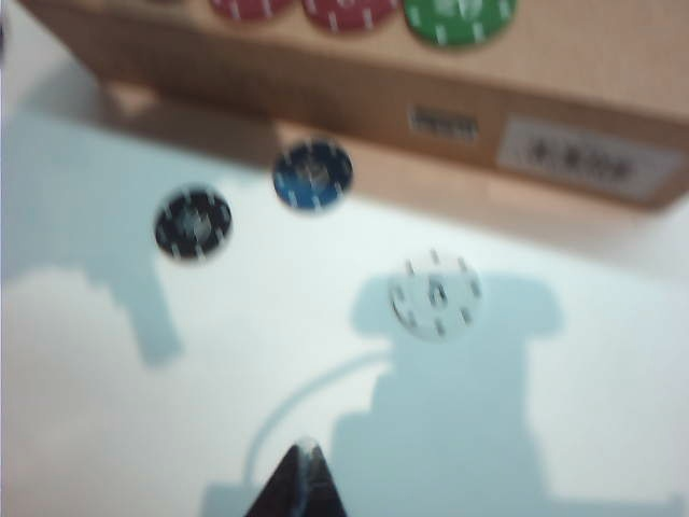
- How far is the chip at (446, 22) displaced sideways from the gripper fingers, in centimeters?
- right: 3.9 cm
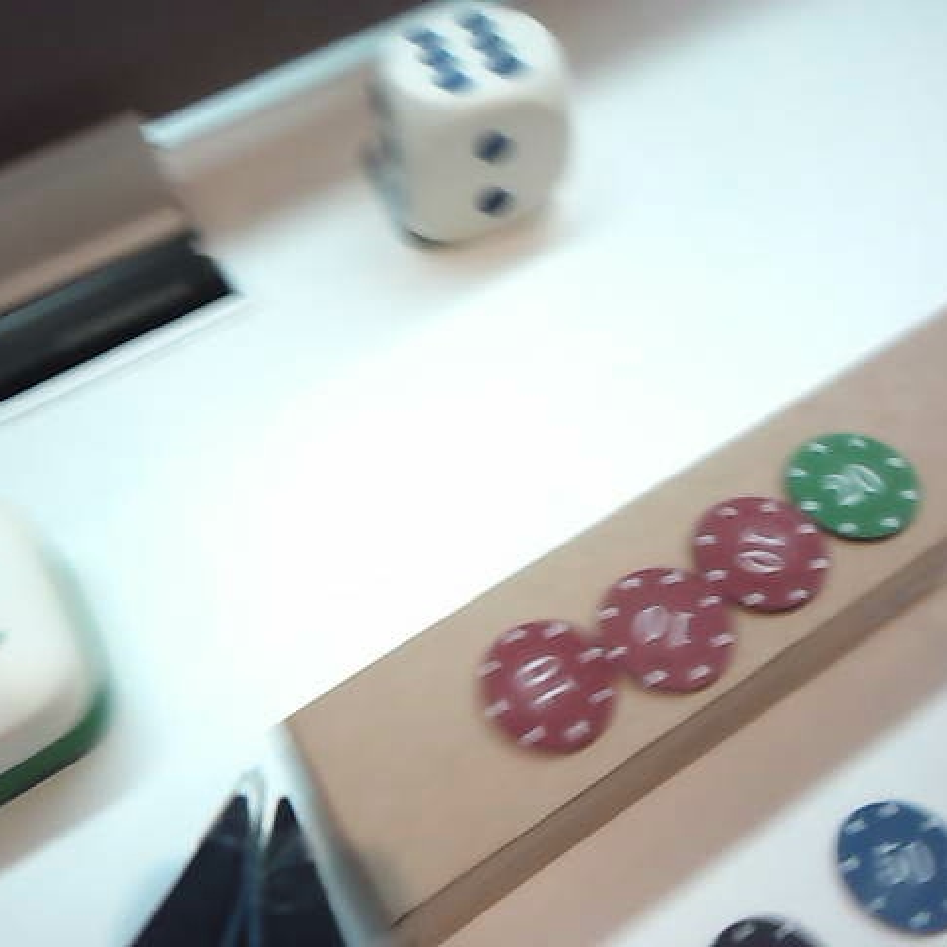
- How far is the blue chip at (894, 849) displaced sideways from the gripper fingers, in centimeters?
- right: 18.1 cm
